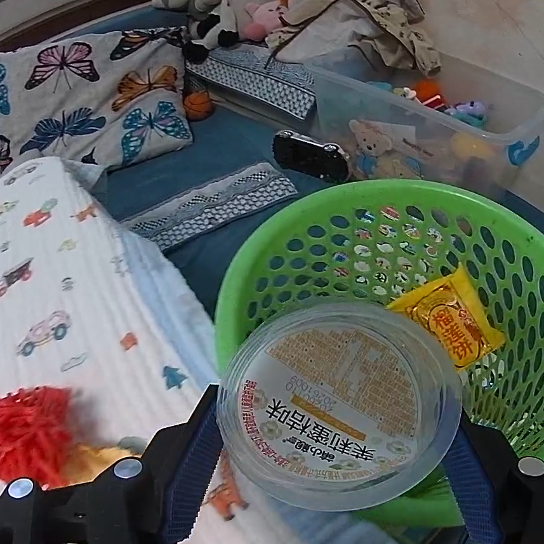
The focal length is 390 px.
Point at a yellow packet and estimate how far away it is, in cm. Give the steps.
Pixel: (445, 306)
Endpoints: (424, 284), (471, 363)
Apparent size = √((471 - 424)² + (363 - 284)²) = 92 px
Actual size ≈ 8.7 cm
Depth = focal length × actual size / apparent size = 390 × 8.7 / 92 = 36.9 cm
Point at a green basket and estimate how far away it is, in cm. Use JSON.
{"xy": [360, 240], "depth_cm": 35.0}
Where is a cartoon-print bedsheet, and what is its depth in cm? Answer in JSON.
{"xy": [29, 289], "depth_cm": 25.6}
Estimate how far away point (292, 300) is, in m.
0.34
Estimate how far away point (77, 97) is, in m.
0.79
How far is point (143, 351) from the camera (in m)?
0.22
